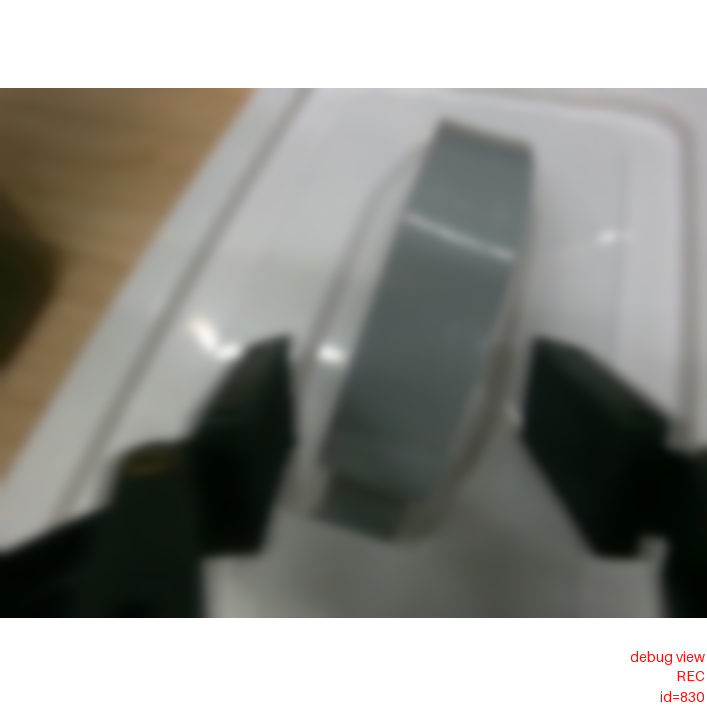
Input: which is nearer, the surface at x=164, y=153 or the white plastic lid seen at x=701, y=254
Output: the white plastic lid seen at x=701, y=254
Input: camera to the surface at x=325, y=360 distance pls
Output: 138 millimetres
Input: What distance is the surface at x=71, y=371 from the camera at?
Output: 143 millimetres
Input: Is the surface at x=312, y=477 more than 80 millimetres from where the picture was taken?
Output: yes
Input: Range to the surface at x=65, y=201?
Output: 177 millimetres
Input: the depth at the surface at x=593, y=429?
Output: 73 millimetres
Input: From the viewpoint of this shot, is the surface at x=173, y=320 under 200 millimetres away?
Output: yes
